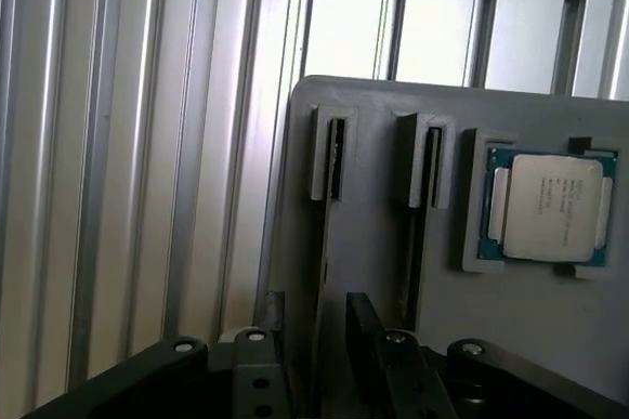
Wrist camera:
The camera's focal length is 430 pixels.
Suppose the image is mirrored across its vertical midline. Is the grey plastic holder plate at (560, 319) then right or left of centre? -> left
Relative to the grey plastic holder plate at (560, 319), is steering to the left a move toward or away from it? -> away from
